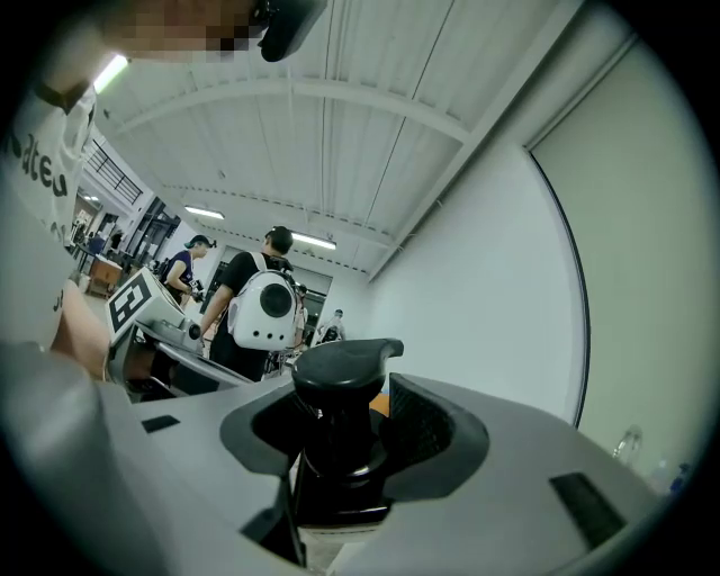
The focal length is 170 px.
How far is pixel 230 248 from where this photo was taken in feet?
13.484

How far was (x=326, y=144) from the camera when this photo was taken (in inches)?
57.83

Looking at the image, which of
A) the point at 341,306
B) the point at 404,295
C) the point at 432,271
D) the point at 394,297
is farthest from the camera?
the point at 341,306

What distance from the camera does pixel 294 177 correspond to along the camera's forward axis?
2.004 meters

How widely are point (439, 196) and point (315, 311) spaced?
345.1 centimetres

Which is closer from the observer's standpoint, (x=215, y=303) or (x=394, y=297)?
(x=215, y=303)

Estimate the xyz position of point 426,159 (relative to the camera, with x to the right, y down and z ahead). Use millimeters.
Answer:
(696, -1294, 1362)

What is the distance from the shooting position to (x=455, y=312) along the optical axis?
102.0 centimetres

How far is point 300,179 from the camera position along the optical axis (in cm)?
202.9

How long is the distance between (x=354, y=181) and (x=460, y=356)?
2112mm

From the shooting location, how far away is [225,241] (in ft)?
13.076

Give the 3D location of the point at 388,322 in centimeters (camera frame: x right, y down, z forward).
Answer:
(45.0, 45.3, 232.8)

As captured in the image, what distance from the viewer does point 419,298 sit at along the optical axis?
1631 mm

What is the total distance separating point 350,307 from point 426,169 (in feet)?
10.646

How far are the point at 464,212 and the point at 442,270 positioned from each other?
0.525 meters

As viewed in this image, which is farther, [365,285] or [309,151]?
[365,285]

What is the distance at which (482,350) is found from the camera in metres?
0.705
